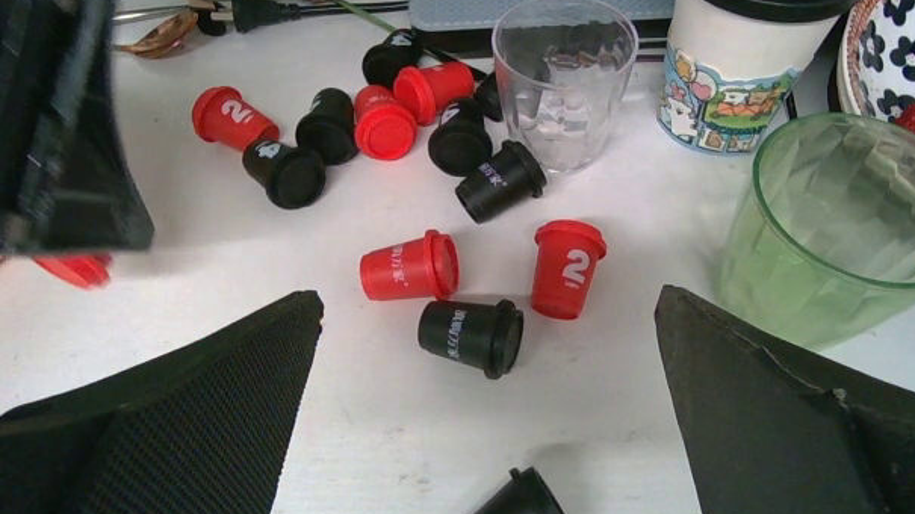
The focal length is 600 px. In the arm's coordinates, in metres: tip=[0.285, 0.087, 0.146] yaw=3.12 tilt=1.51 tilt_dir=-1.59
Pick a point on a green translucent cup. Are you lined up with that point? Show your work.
Green translucent cup: at (849, 232)
Spot straight below the gripper: (495, 461)
Gap right in the picture ≈ 0.169 m
Gap up in the picture ≈ 0.093 m
Picture right, in the arm's axes = (cos(yaw), sin(yaw)) = (cos(3.12), sin(3.12)) = (-1.000, 0.022)
Picture up, in the arm's axes = (-sin(yaw), cos(yaw)) = (-0.022, -1.000)
Move = gap right * picture right + gap up * picture up = 0.169 * (-1.000, 0.022) + 0.093 * (-0.022, -1.000) = (-0.171, -0.089) m
Goal = tip + move = (0.285, 0.087) + (-0.171, -0.089) = (0.114, -0.002) m
Distance to move = sqrt((-0.171)^2 + (-0.089)^2) = 0.193 m
Lined up (within 0.02 m)? 0.193 >= 0.02, so no
